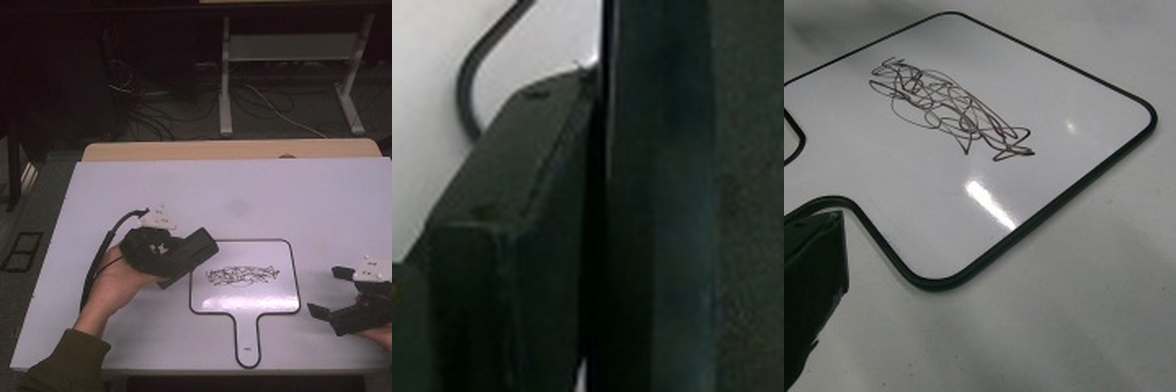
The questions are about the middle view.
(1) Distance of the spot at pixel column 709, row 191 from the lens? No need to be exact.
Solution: 0.08 metres
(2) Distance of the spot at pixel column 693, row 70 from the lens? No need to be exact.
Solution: 0.08 metres
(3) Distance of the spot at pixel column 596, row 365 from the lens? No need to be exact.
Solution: 0.08 metres
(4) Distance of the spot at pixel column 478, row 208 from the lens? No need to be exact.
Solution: 0.07 metres
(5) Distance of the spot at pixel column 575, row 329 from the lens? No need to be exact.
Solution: 0.08 metres
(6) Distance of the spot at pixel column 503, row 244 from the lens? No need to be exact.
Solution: 0.07 metres
